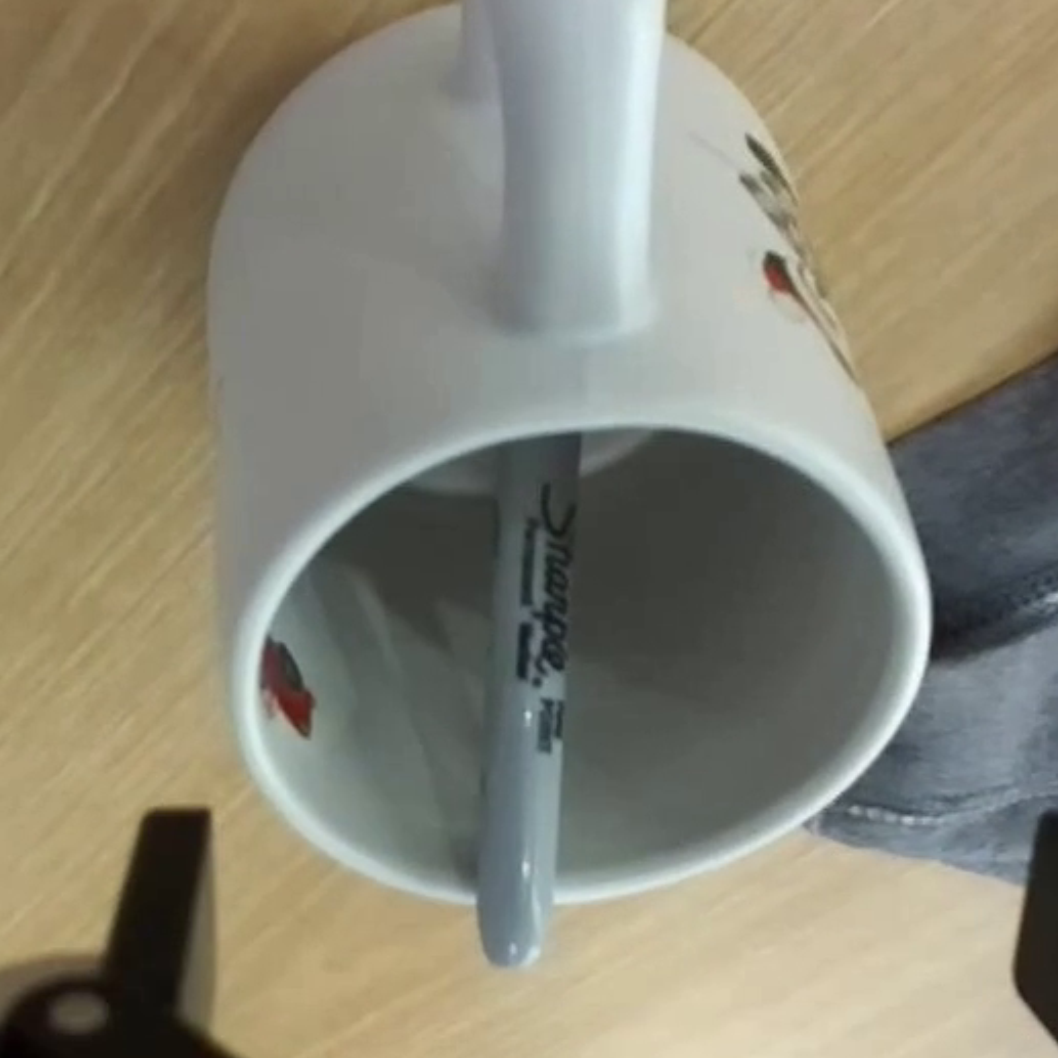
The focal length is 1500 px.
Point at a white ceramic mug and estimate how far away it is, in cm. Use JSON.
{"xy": [402, 344], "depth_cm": 17.1}
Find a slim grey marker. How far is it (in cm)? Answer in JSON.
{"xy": [524, 715], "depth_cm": 20.8}
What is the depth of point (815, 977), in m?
0.421
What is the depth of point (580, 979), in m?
0.421
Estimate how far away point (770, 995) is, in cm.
42.7
